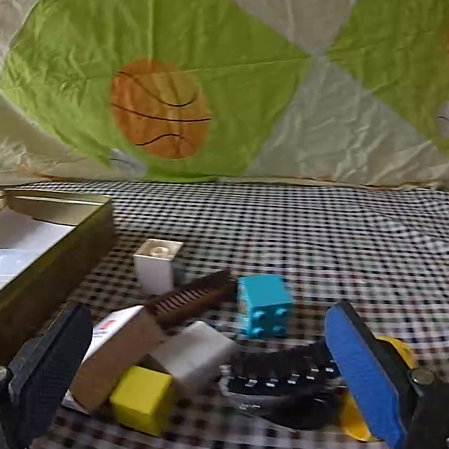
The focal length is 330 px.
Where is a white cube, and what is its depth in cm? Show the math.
Pixel: (158, 264)
Opposite edges: (133, 261), (173, 270)
Span in the image = √((173 - 133)² + (270 - 261)²) = 41 px
Actual span ≈ 3.4 cm
Depth = focal length × actual span / span in the image = 330 × 3.4 / 41 = 27.4 cm
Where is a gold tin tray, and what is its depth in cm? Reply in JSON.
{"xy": [74, 242], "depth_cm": 29.1}
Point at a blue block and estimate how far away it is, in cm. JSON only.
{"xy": [265, 306], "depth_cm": 22.1}
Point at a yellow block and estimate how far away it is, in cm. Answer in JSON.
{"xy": [144, 399], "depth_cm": 15.2}
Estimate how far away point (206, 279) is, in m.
0.280
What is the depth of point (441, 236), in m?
0.360
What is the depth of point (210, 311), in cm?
26.3
